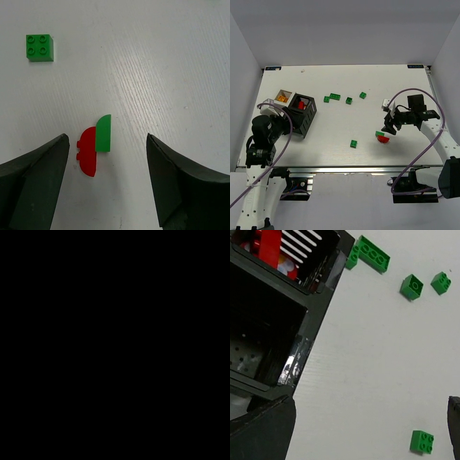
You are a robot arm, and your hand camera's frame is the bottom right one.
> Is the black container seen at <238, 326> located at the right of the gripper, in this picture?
no
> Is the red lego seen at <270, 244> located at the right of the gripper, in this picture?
no
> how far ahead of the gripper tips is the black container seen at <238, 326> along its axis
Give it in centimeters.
14.6 cm
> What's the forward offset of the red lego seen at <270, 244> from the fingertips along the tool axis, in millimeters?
187 mm
